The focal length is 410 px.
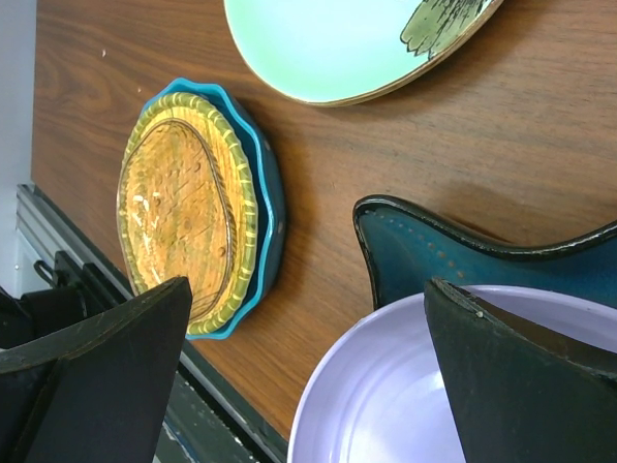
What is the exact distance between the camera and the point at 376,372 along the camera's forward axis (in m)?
0.189

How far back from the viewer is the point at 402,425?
18.5cm

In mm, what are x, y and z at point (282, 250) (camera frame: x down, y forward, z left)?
(13, 278, 18)

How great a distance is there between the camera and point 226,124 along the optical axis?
0.257 meters

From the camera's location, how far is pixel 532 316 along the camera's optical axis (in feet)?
0.439

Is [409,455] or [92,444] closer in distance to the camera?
[92,444]

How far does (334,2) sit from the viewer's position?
0.225m

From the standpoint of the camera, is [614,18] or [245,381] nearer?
[614,18]

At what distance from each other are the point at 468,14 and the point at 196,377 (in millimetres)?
343

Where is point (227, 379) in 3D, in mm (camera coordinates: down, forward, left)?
(122, 333, 67)

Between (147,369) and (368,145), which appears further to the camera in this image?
(368,145)

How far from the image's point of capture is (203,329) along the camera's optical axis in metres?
0.288

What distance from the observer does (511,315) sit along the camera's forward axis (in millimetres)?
103

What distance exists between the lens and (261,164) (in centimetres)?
24.8

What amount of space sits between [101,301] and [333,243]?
13.71 inches

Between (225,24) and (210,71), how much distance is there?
0.036m

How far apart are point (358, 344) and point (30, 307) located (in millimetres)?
418

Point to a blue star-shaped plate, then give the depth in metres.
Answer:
[425, 245], 0.171 metres
